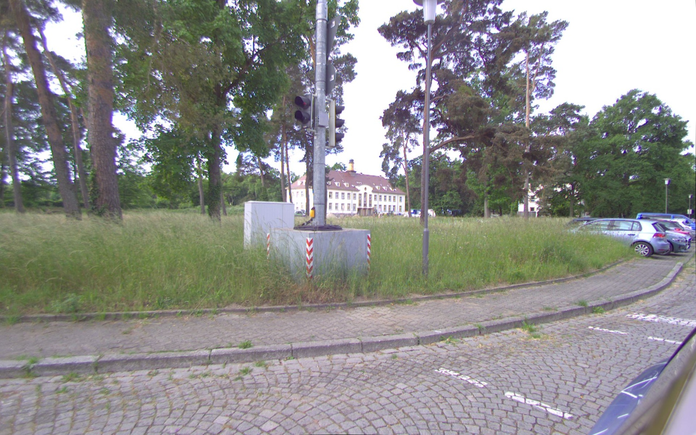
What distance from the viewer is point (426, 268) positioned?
262 inches

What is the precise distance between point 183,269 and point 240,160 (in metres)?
53.2

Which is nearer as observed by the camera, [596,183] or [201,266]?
[201,266]

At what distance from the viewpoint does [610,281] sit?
8046mm

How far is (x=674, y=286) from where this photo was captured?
8234mm

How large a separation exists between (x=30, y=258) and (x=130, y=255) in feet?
4.15

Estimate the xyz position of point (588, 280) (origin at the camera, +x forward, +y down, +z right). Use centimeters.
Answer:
(812, 146, 552)

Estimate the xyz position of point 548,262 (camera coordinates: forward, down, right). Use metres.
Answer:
(8.42, 1.10, 4.81)

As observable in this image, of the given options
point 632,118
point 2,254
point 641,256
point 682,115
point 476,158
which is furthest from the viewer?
point 632,118

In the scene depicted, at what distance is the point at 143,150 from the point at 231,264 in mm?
12316

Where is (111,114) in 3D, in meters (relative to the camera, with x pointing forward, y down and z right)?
(9.56, -2.52, -6.15)

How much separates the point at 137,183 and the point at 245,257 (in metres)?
13.9

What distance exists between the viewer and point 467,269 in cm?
739

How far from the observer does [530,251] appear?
28.0ft

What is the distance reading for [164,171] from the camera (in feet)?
56.6

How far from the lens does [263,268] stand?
588cm

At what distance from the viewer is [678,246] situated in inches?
589

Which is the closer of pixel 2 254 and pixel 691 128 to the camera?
pixel 2 254

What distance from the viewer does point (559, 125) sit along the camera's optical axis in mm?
56816

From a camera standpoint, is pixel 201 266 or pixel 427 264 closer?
pixel 201 266

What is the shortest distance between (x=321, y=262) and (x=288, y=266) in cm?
56

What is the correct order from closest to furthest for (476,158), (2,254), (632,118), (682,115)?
(2,254), (476,158), (682,115), (632,118)

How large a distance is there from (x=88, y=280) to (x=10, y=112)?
43605 millimetres
